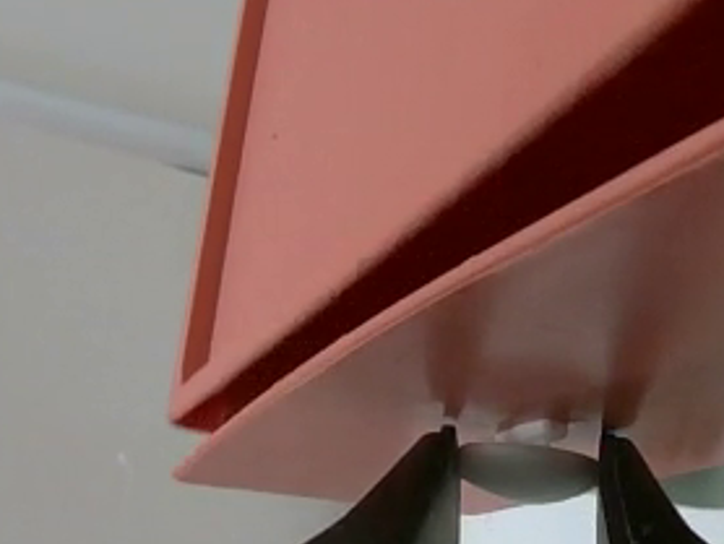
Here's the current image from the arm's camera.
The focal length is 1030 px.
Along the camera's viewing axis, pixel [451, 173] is 0.105 meters out.
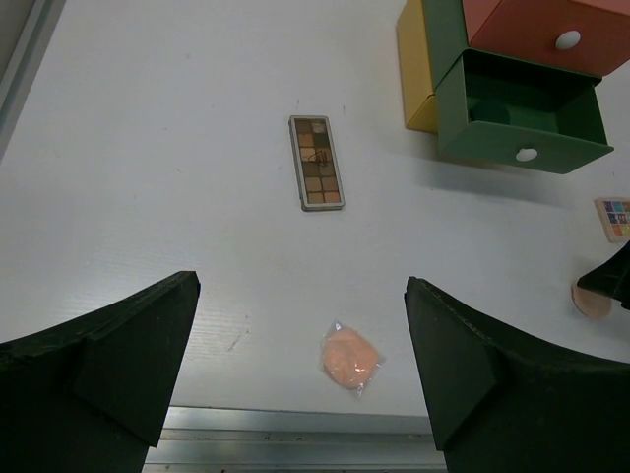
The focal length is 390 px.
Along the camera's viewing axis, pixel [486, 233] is 0.515 meters out.
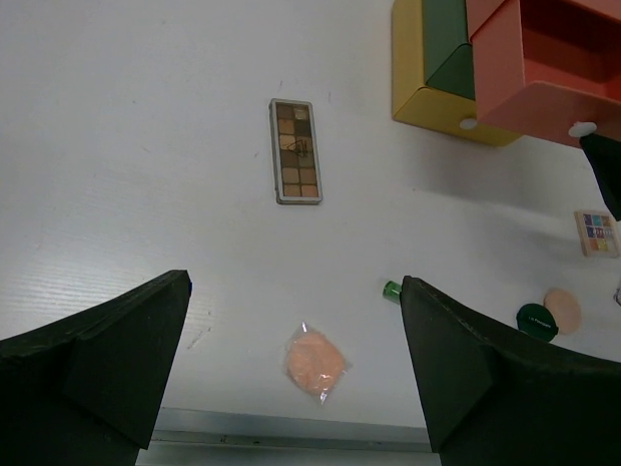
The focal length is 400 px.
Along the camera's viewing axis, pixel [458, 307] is 0.107 meters out.
